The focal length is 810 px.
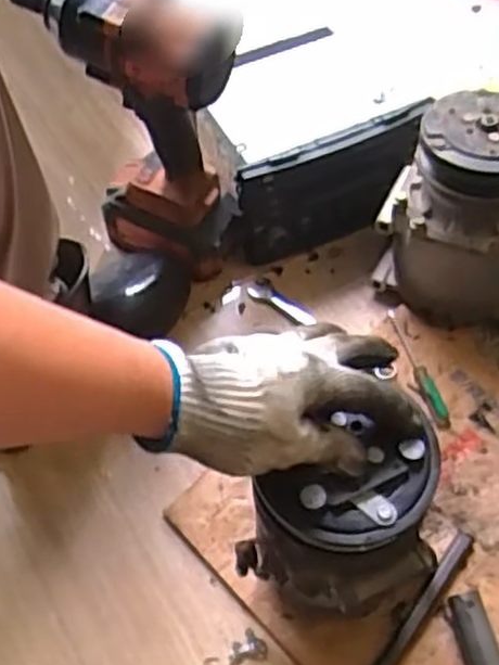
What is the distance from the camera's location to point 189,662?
0.63 meters

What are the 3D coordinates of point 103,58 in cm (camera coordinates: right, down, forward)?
(-11.7, -22.0, 64.4)

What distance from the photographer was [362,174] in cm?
81.7

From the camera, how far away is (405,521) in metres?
0.48

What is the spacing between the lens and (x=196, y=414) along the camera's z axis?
429 mm

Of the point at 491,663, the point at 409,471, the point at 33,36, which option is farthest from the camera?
the point at 33,36

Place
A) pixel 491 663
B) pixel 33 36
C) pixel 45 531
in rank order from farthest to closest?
pixel 33 36 → pixel 45 531 → pixel 491 663

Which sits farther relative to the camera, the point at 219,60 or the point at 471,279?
the point at 471,279

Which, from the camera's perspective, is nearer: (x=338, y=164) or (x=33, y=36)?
(x=338, y=164)

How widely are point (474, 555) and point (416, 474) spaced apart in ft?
0.71

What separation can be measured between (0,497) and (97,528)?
0.09 m

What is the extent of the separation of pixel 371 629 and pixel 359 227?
0.41m

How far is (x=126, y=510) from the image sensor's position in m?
0.70

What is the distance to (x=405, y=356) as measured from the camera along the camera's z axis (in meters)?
0.77

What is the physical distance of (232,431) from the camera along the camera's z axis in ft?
1.44

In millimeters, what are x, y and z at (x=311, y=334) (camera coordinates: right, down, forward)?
(40, 1, 524)

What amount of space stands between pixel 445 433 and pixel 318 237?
246 mm

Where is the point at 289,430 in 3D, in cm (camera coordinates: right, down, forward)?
(2.2, 5.3, 44.6)

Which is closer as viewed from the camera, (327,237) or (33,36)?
(327,237)

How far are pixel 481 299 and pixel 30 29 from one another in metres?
0.66

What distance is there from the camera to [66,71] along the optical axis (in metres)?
1.01

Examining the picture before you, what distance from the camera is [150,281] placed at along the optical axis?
790 mm

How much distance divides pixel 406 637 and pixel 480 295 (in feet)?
1.01
